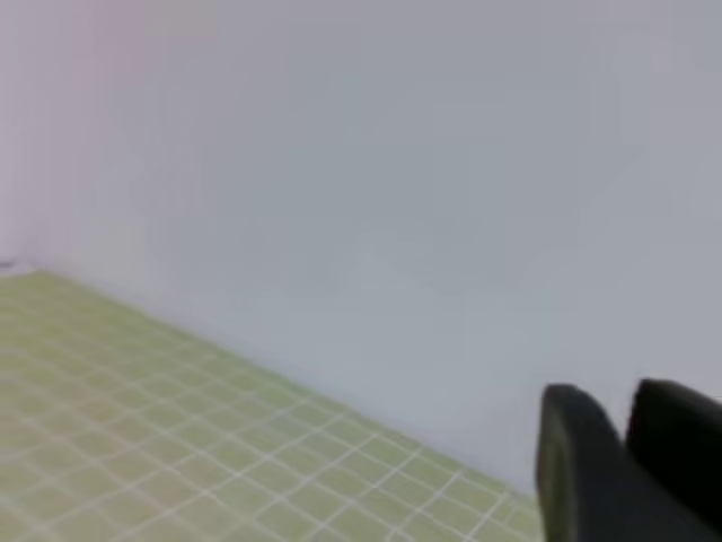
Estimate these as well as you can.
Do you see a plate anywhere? no
Between the pale wall located at (339, 169) and the point at (280, 484), what's closest to the camera? the point at (280, 484)
